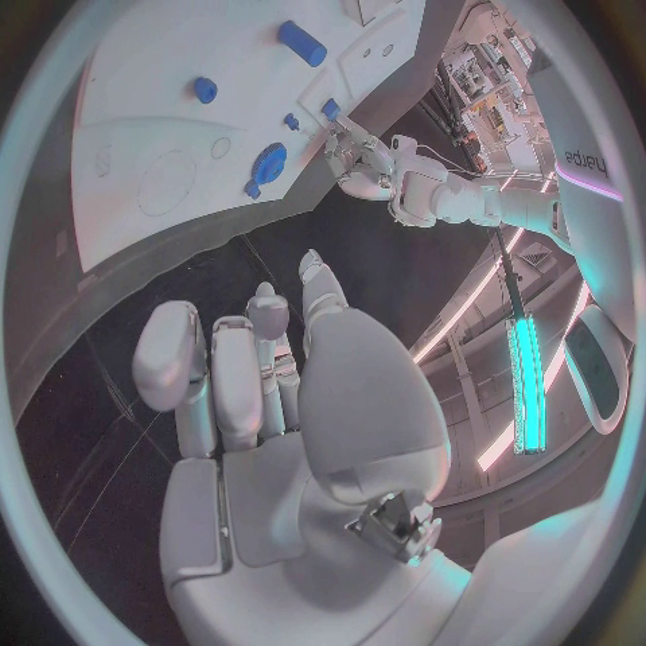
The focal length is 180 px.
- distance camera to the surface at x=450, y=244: 34.2 in
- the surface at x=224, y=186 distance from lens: 7.8 in
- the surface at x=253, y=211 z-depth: 13.9 in
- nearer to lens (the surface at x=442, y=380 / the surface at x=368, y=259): The surface at x=368, y=259
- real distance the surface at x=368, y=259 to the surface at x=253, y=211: 28.3 in
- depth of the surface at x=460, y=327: 106.4 in
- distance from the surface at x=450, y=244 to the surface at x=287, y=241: 37.3 in
